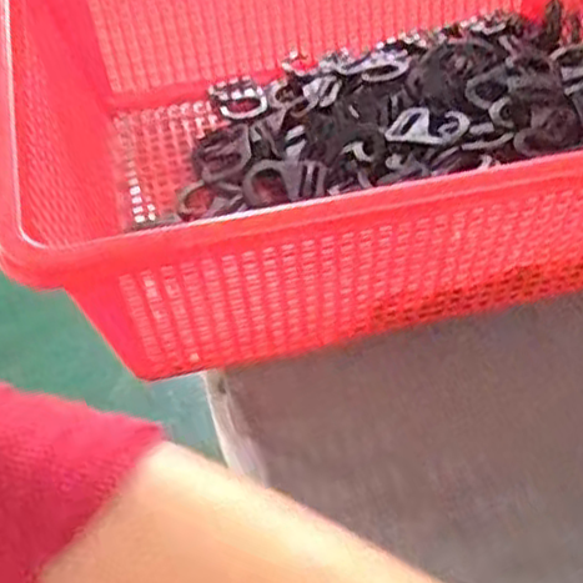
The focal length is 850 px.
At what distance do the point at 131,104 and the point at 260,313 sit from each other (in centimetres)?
27.8

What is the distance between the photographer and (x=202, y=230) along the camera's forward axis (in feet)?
1.17

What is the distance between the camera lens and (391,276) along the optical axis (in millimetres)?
426

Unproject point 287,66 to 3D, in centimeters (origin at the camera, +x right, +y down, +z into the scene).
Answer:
(-0.1, -16.0, 63.3)

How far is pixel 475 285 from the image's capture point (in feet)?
1.48

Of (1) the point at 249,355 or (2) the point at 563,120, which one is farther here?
(2) the point at 563,120

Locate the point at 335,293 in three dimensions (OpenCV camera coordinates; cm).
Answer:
(2.2, 0.2, 42.9)

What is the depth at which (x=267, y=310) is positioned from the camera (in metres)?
0.43

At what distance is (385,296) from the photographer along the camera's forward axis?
0.44m

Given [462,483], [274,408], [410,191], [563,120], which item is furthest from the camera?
[563,120]

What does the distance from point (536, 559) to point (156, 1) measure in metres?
0.46

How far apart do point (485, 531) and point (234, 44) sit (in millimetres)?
425

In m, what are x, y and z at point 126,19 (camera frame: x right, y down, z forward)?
(-0.112, -0.188, 0.634)

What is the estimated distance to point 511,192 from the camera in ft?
1.27

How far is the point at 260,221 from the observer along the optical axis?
1.177 ft

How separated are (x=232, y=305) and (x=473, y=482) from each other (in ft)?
0.48

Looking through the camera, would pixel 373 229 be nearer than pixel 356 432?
Yes

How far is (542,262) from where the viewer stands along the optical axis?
1.467ft

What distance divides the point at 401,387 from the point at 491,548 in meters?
0.10

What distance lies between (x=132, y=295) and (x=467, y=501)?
0.18 metres

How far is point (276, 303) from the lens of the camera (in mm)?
425

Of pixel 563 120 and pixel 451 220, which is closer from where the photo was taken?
pixel 451 220

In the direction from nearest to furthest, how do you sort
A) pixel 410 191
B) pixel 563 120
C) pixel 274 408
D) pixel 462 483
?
pixel 410 191 < pixel 462 483 < pixel 274 408 < pixel 563 120
